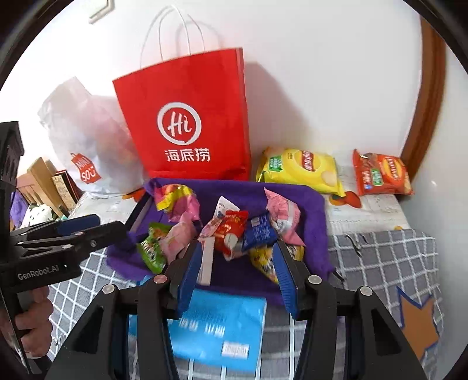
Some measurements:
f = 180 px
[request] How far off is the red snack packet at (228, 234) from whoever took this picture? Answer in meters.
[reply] 0.244 meters
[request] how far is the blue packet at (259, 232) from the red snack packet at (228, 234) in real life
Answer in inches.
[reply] 1.7 inches
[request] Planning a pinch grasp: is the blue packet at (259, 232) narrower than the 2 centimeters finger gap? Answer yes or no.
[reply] No
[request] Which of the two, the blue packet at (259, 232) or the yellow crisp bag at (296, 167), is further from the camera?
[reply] The yellow crisp bag
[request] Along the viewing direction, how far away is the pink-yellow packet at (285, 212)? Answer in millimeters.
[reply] 257 millimeters
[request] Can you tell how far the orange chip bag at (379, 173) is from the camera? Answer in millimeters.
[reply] 326 millimeters
